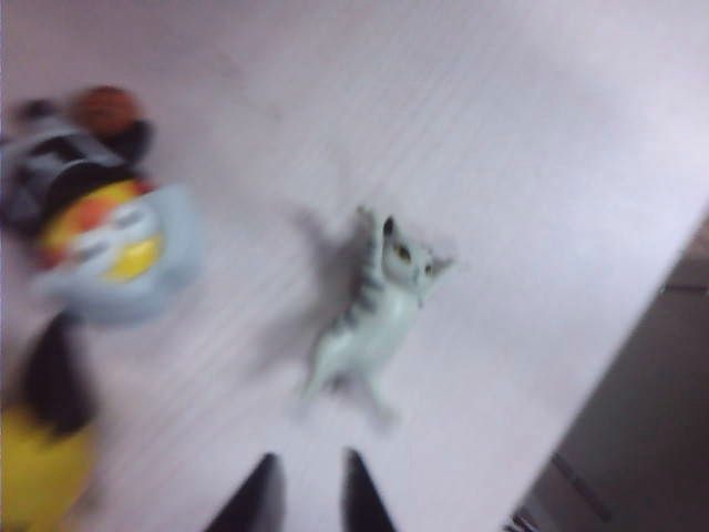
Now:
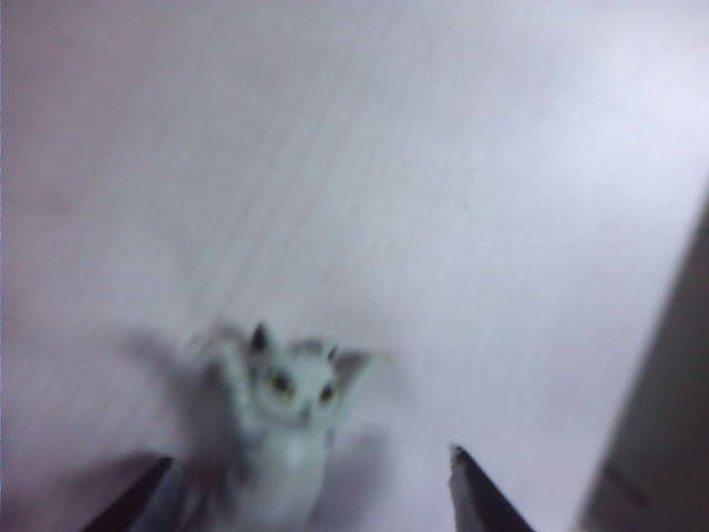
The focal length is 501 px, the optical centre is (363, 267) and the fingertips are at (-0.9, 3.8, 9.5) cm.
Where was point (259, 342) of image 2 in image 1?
[389, 228]
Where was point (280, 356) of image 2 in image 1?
[403, 238]
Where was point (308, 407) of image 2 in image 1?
[418, 271]
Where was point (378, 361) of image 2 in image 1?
[459, 266]
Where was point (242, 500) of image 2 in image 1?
[361, 322]
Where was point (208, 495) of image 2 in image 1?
[338, 316]
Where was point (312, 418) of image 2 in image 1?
[418, 280]
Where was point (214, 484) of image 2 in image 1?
[342, 312]
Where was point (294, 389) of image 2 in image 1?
[411, 257]
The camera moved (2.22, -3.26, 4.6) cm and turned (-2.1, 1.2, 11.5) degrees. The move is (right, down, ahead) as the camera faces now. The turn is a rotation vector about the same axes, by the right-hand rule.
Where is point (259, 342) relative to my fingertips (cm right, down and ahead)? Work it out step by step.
Match in image 1: (389, 228)
Lens distortion: small
Without the rotation = (389, 228) rotated by (2.1, -1.2, -11.5) degrees = (368, 206)
Shift in y = 206 - 342 = -136 px
Pixels from centre = 206 - 267 = -61 px
Depth = (focal length · move down - pixels from centre · move ahead) / shift = (501 · (-3.26) - (-61) · 4.6) / (-136) = (-1633.26 - (-280.6)) / (-136) = -1352.66 / (-136) = 9.9 cm
Right of the camera = (x - centre x) · depth / focal length = (259 - 363) · 9.9 / 501 = -2.1 cm
Down from the camera = (y - centre y) · depth / focal length = (342 - 267) · 9.9 / 501 = 1.5 cm
Offset = (right, down, depth) - fingertips = (-2.1, 1.5, 9.9) - (-0.9, 3.8, 9.5) = (-1.2, -2.3, 0.4) cm
Is that point where the fingertips would close? maybe
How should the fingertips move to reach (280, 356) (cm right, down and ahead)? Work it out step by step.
Match in image 1: (403, 238)
Lens distortion: small
Without the rotation = (403, 238) rotated by (2.1, -1.2, -11.5) degrees = (384, 213)
Shift in y = 213 - 356 = -143 px
Pixels from centre = 213 - 267 = -54 px
Depth = (focal length · move down - pixels from centre · move ahead) / shift = (501 · (-3.26) - (-54) · 4.6) / (-143) = (-1633.26 - (-248.4)) / (-143) = -1384.86 / (-143) = 9.7 cm
Right of the camera = (x - centre x) · depth / focal length = (280 - 363) · 9.7 / 501 = -1.6 cm
Down from the camera = (y - centre y) · depth / focal length = (356 - 267) · 9.7 / 501 = 1.7 cm
Offset = (right, down, depth) - fingertips = (-1.6, 1.7, 9.7) - (-0.9, 3.8, 9.5) = (-0.7, -2.1, 0.2) cm
Is that point where the fingertips would close? maybe
